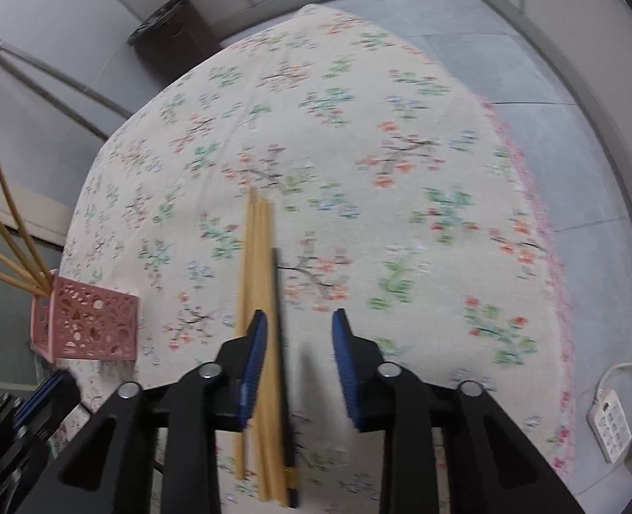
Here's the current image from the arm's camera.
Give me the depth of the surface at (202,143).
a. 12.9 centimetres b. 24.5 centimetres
b. 24.5 centimetres
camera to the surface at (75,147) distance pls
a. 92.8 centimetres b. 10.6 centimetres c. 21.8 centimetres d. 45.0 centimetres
d. 45.0 centimetres
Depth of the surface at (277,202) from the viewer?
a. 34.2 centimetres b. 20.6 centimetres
b. 20.6 centimetres
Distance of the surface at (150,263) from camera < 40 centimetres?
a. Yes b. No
a. Yes
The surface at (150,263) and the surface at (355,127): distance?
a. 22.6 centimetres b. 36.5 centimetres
a. 22.6 centimetres
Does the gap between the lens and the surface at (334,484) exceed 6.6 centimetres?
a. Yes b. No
a. Yes
